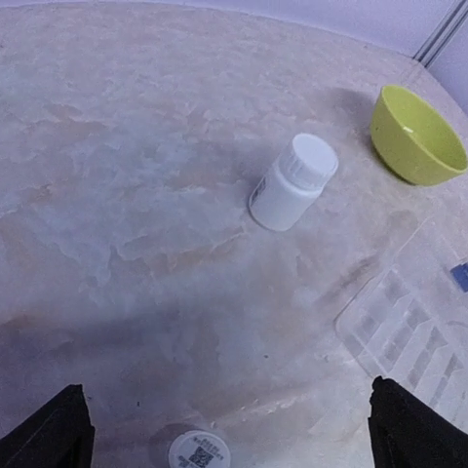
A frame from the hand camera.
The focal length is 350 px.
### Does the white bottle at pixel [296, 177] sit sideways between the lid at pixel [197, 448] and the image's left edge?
no

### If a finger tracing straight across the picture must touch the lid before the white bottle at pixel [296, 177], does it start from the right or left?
left

